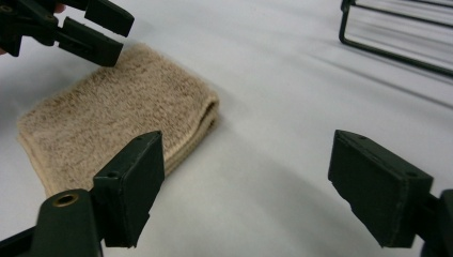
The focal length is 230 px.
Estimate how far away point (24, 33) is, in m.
0.157
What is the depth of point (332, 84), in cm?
17.0
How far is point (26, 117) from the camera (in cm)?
19.3
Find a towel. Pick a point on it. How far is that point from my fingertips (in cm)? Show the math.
Where the fingertips would meet: pixel (244, 141), depth ≈ 11.2 cm
Towel: pixel (142, 96), depth ≈ 18.1 cm
Forward = object depth - fingertip depth = 18.1 - 11.2 = 6.9 cm
Right of the fingertips ≈ -7.4 cm
Down from the fingertips ≈ -3.1 cm
Distance = √(forward² + right² + down²) = √(6.9² + (-7.4)² + (-3.1)²) = 10.6 cm
